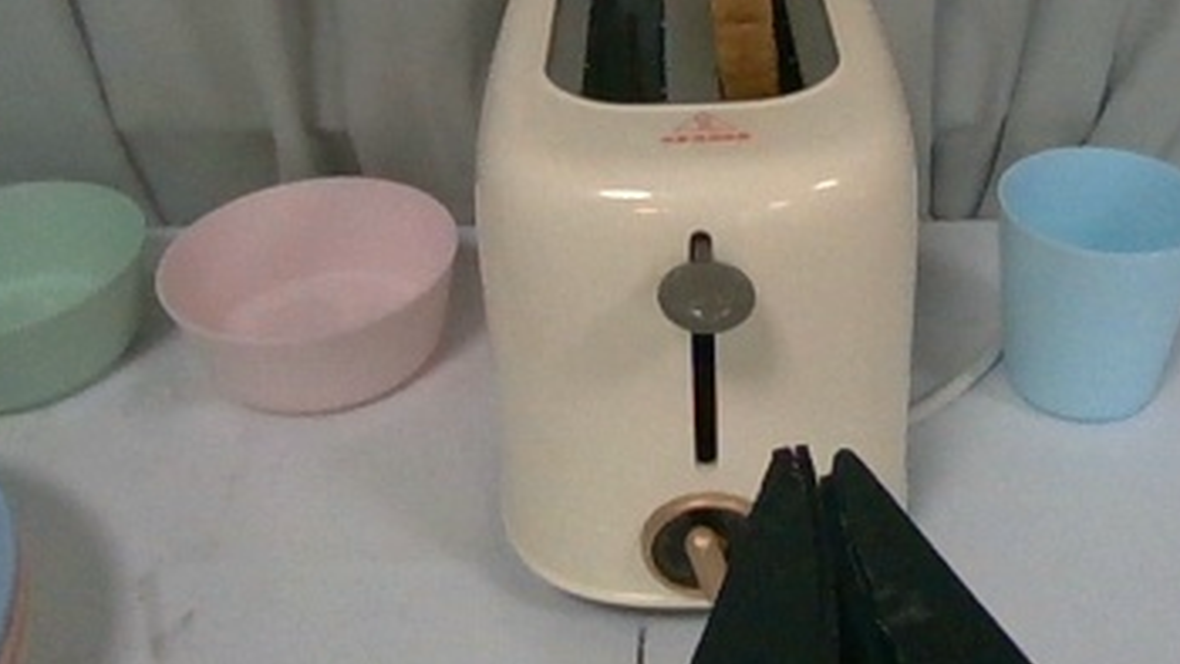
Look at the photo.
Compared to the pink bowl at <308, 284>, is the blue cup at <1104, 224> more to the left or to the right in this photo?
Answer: right
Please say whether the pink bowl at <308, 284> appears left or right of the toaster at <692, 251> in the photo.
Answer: left
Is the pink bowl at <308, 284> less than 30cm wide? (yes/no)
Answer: yes
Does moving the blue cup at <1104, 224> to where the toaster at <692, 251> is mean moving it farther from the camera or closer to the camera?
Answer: closer
